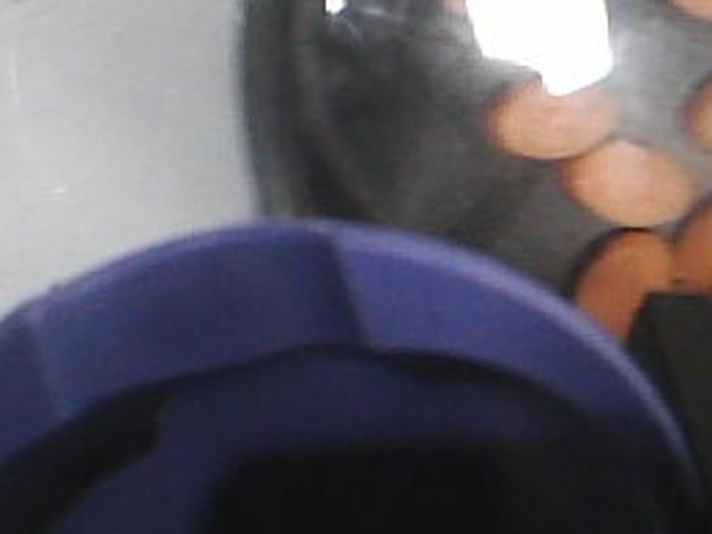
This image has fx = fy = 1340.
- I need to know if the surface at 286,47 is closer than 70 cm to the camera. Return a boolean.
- True
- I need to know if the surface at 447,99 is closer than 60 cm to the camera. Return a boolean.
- True
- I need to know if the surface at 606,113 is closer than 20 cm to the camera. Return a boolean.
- False
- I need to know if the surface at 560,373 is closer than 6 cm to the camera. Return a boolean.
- False
